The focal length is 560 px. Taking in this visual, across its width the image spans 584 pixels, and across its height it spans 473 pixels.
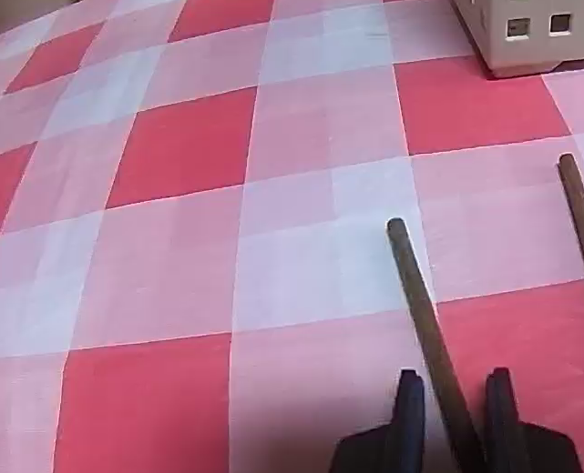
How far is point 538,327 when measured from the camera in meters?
0.131

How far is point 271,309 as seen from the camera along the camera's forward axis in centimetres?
15.7

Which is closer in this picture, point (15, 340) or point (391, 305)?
point (391, 305)

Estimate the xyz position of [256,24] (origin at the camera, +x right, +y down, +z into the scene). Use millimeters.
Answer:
(-22, -105, 268)

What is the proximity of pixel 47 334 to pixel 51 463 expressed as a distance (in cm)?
4.5

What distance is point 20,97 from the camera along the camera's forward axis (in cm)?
29.1

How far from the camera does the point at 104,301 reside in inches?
6.90

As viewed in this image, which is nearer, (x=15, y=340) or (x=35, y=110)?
(x=15, y=340)

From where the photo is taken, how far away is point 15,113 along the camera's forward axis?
279 mm

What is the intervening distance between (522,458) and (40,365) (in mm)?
148

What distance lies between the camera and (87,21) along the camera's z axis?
334mm

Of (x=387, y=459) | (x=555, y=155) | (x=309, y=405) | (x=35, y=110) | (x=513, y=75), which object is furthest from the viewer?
(x=35, y=110)

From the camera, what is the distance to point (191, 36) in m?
0.276

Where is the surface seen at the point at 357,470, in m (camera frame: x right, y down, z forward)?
(0.009, 0.037, 0.083)

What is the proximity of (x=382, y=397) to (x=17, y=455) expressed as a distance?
0.368 ft

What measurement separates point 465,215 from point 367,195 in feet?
0.104

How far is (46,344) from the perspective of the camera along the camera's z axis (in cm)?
17.0

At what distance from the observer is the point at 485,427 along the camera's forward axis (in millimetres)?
114

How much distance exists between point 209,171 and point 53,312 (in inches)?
2.92

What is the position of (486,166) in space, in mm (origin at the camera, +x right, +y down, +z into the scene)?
(61, -23, 171)

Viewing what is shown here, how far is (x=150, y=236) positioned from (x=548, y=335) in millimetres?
129

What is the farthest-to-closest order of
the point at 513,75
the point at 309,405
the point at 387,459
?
1. the point at 513,75
2. the point at 309,405
3. the point at 387,459

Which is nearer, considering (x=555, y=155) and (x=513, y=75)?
(x=555, y=155)
